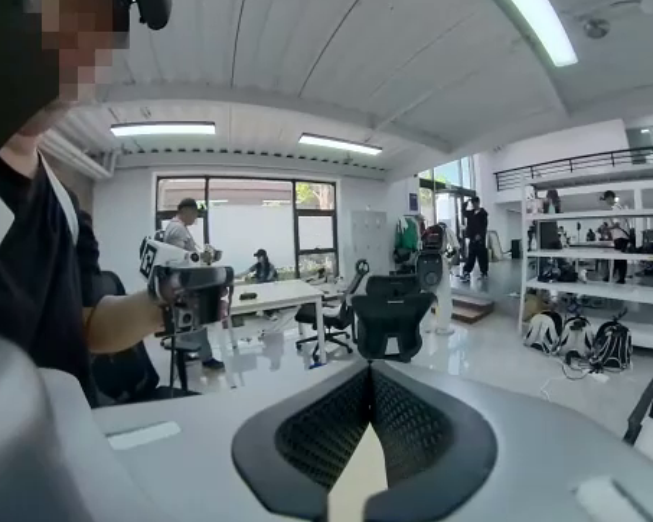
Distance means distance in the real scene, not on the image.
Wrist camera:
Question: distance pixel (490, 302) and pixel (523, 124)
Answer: about 265.5 centimetres

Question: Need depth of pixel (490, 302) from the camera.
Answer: about 267.2 centimetres

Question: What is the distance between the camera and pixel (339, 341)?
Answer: about 256.3 centimetres

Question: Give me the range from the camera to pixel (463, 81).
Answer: about 153.4 centimetres

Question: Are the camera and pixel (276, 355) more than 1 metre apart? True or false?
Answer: true

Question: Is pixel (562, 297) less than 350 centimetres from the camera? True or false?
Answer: true

